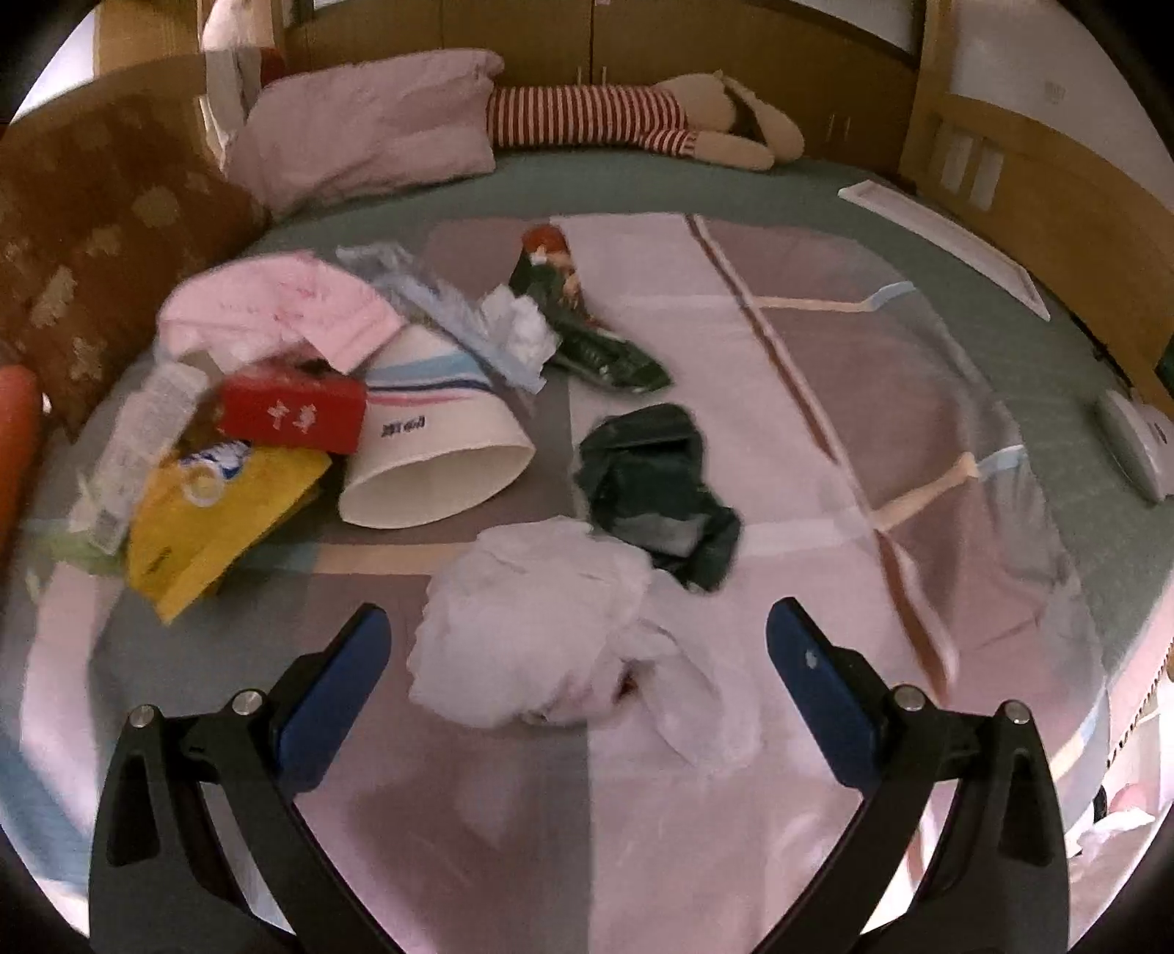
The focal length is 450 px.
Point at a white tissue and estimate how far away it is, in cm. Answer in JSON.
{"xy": [527, 632], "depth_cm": 11.6}
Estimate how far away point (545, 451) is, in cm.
22.3
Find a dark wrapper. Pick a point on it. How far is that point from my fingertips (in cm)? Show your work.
Where the fingertips would meet: pixel (586, 599), depth ≈ 12.9 cm
Dark wrapper: pixel (652, 478), depth ≈ 14.6 cm
Ahead = object depth − fingertip depth = 14.6 − 12.9 = 1.7 cm
Right of the fingertips ≈ 2.2 cm
Down from the fingertips ≈ -3.5 cm
Straight-line distance = √(ahead² + right² + down²) = √(1.7² + 2.2² + (-3.5)²) = 4.5 cm
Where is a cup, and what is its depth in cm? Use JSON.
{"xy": [440, 470], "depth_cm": 20.7}
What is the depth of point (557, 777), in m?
0.130
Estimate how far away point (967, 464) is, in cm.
20.3
